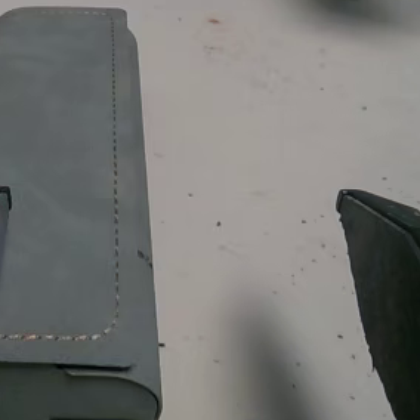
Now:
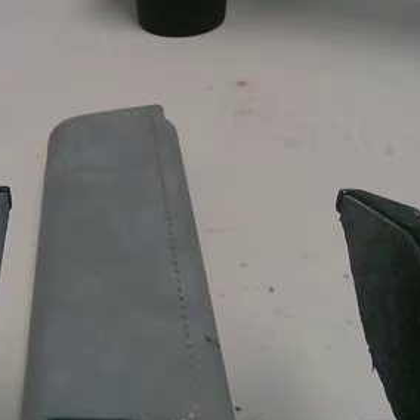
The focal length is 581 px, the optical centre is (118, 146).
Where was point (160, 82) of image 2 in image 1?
[126, 5]
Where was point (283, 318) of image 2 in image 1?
[229, 255]
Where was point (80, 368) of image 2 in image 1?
out of view
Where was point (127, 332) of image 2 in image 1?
[45, 230]
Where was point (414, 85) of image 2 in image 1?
[396, 51]
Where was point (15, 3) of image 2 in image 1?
out of view
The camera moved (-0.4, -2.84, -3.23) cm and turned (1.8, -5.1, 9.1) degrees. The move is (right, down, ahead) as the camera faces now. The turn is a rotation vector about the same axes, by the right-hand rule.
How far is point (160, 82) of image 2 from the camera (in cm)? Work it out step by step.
Same point in image 1: (126, 5)
Lens distortion: small
Corrected for the turn = (126, 5) rotated by (-1.8, 5.1, -9.1) degrees = (157, 20)
Parallax in y = 20 - 82 = -62 px
Pixels from centre = 20 - 146 = -126 px
Depth = (focal length × move down - pixels from centre × move ahead) / parallax = (581 × (-2.84) - (-126) × (-3.23)) / (-62) = (-1650.04 - 406.98) / (-62) = -2057.02 / (-62) = 33.2 cm
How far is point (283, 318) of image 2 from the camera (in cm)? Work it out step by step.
Same point in image 1: (229, 255)
Lens distortion: small
Corrected for the turn = (229, 255) rotated by (-1.8, 5.1, -9.1) degrees = (302, 253)
Parallax in y = 253 - 318 = -65 px
Pixels from centre = 253 - 146 = 107 px
Depth = (focal length × move down - pixels from centre × move ahead) / parallax = (581 × (-2.84) - 107 × (-3.23)) / (-65) = (-1650.04 - (-345.61)) / (-65) = -1304.43 / (-65) = 20.1 cm
